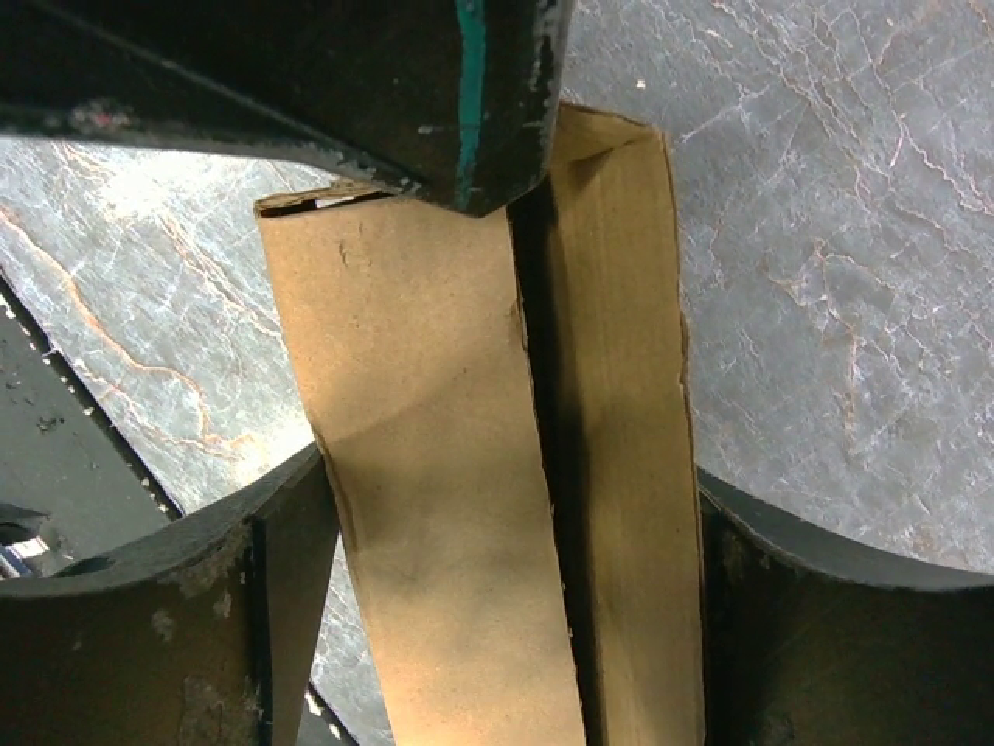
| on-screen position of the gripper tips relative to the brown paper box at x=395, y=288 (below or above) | Below. |
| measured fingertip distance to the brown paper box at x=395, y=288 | 6 cm. |
